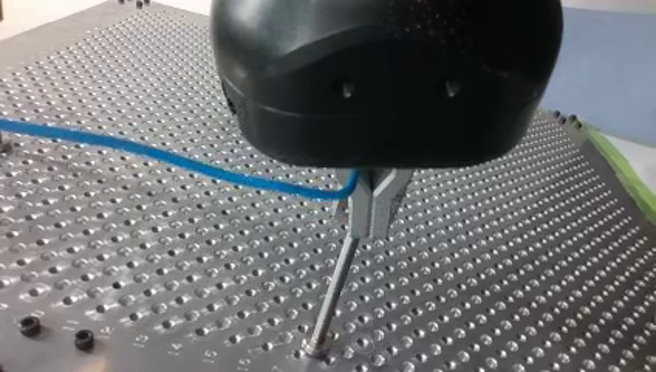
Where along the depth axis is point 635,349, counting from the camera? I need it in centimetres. Maybe 37.0 cm.
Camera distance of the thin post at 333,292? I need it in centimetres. 26.9 cm.
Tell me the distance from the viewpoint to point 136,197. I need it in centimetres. Close to 37.7 cm.
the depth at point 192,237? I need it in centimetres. 35.1 cm, roughly.
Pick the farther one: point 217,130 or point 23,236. My answer is point 217,130.
